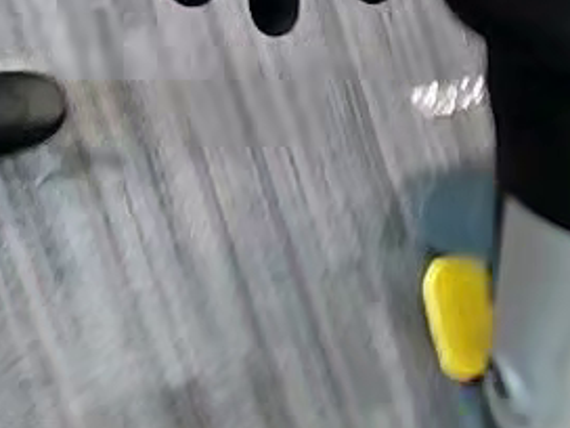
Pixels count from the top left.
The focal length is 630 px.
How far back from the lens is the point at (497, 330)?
136 millimetres
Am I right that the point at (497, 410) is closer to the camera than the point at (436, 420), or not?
Yes
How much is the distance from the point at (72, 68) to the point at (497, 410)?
517 millimetres
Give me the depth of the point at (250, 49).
613 millimetres
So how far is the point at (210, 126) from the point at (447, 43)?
278 millimetres
